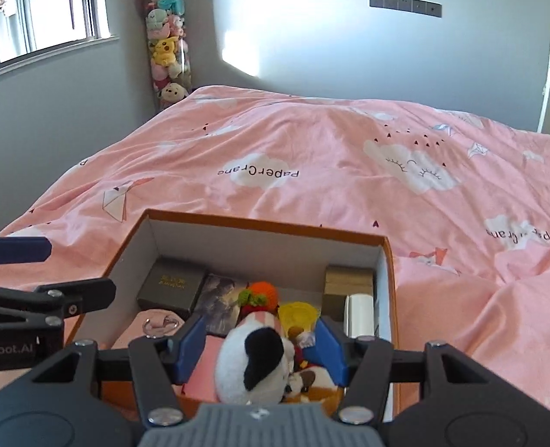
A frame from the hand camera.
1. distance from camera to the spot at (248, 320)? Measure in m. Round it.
0.31 m.
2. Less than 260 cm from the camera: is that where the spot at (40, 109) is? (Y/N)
Y.
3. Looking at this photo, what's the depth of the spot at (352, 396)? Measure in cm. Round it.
6 cm.
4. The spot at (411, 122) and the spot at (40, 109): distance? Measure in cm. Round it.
159 cm.
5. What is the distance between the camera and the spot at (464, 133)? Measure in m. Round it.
0.89 m.
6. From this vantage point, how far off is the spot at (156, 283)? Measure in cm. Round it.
39 cm.
